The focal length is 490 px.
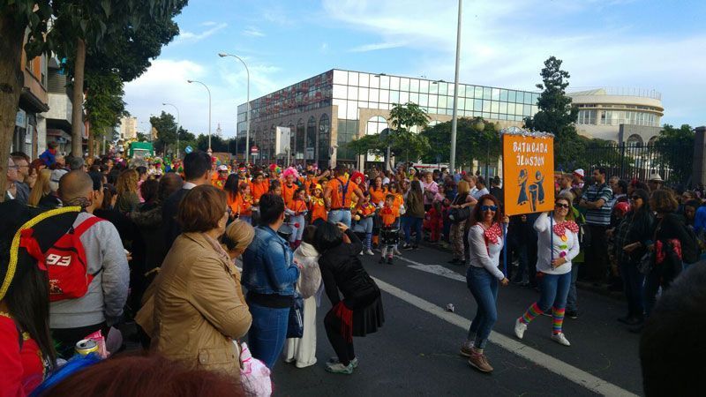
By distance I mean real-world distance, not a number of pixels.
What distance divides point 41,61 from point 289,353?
84.1 feet

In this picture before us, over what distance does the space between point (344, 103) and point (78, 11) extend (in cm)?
6252

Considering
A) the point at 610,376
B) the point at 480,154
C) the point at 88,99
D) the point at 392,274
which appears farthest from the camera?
the point at 480,154

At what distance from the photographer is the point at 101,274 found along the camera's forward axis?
3.17 meters

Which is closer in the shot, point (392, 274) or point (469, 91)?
point (392, 274)

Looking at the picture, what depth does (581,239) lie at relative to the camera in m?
6.57

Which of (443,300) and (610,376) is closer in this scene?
(610,376)

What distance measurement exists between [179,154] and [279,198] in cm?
6663

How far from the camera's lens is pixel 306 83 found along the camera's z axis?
73.2 metres

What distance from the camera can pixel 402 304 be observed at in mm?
7141

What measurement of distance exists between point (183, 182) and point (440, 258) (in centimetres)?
759

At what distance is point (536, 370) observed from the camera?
4.96 metres

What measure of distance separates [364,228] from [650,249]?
19.9ft

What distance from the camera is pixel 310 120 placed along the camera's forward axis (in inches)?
2830

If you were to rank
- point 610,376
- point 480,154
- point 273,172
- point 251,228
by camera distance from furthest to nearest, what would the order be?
point 480,154
point 273,172
point 610,376
point 251,228

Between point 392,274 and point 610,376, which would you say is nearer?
point 610,376

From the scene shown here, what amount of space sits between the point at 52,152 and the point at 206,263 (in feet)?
38.6

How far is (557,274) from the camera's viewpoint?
18.9 feet

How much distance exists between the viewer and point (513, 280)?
9094 mm

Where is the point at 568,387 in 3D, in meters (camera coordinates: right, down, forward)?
(2.02, 1.77, 4.57)

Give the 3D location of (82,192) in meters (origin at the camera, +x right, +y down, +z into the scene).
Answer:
(-1.86, -0.04, 3.36)

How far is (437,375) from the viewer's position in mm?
4754

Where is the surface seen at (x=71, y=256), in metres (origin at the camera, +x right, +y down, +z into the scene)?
(-1.60, 0.33, 2.78)
